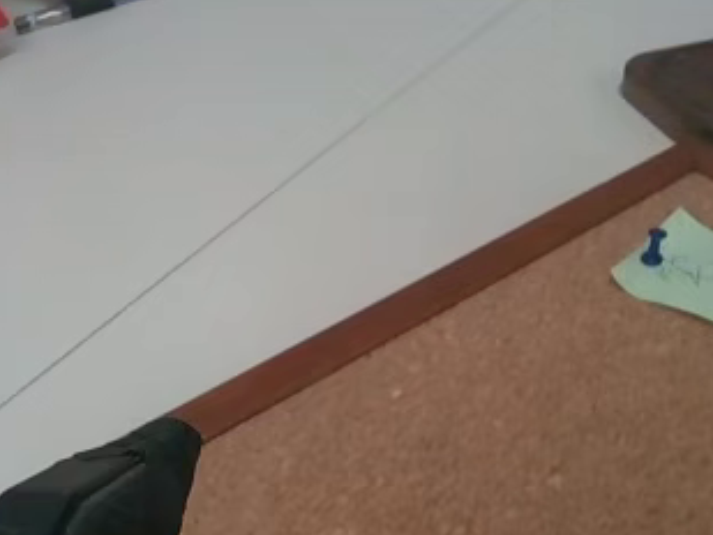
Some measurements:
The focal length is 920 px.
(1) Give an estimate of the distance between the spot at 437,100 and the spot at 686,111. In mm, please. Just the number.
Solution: 122
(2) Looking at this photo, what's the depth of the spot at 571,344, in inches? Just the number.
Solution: 11.4
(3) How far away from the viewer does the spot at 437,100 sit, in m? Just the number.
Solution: 0.462
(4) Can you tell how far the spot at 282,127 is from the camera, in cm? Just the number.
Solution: 45.4
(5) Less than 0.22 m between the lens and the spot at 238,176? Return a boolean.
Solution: false
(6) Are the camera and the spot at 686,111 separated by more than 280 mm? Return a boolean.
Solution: true
